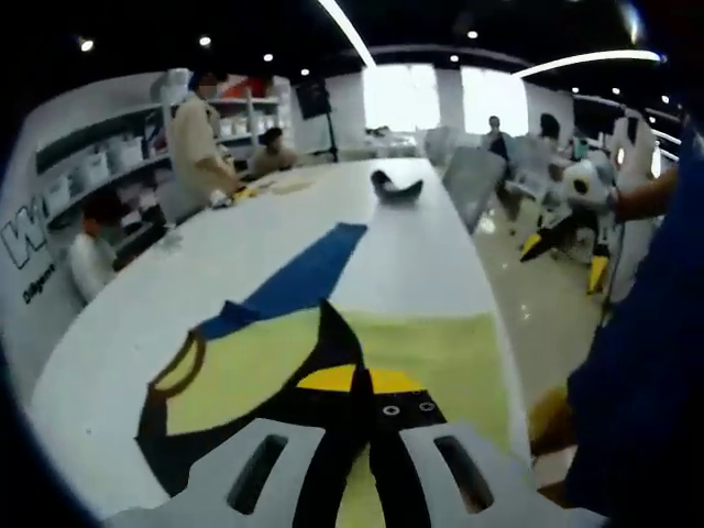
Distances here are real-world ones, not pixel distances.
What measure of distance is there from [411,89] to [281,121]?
2.85 m

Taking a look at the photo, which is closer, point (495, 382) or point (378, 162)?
point (495, 382)

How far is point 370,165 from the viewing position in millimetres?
1392

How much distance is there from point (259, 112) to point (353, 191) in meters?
3.57

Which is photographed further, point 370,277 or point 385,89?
point 385,89

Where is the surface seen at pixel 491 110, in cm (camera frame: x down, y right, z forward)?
(-340.6, 295.4, 372.9)

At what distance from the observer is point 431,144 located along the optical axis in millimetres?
3482

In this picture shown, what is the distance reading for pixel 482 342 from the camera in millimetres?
254

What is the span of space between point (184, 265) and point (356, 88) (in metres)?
5.27

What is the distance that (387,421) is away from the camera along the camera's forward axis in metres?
0.06

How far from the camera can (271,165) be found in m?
2.16

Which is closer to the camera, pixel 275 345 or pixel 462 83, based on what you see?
pixel 275 345

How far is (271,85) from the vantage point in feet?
11.42

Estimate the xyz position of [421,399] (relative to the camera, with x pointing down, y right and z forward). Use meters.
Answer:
(0.052, 0.024, 0.076)

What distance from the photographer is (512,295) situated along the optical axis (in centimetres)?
163.4

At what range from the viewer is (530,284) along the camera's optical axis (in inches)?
66.67

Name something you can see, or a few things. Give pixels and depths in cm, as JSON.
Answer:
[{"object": "garment", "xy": [330, 340], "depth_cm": 28.0}, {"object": "white table", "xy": [430, 248], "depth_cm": 46.5}]

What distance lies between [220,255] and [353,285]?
0.39 metres
